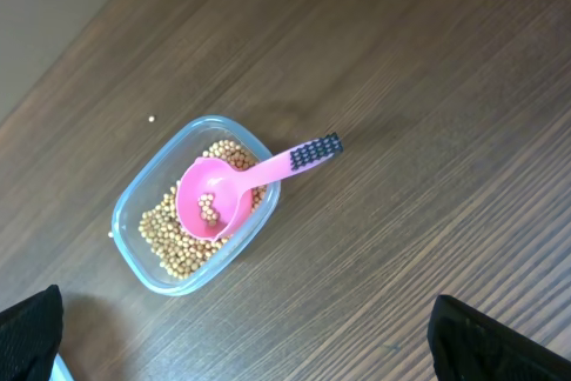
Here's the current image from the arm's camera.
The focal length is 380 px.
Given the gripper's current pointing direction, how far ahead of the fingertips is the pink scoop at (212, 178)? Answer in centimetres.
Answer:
26.3
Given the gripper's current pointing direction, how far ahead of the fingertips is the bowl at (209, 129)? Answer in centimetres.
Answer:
27.3
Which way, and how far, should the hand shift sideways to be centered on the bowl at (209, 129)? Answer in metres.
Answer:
left: 0.036
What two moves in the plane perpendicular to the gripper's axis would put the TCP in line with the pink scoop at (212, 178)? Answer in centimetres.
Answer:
left: 3.5, down: 8.8
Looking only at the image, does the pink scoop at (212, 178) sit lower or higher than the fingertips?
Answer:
higher
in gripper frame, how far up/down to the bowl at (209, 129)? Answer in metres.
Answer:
down: 0.042
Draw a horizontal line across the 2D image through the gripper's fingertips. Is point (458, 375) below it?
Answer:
yes
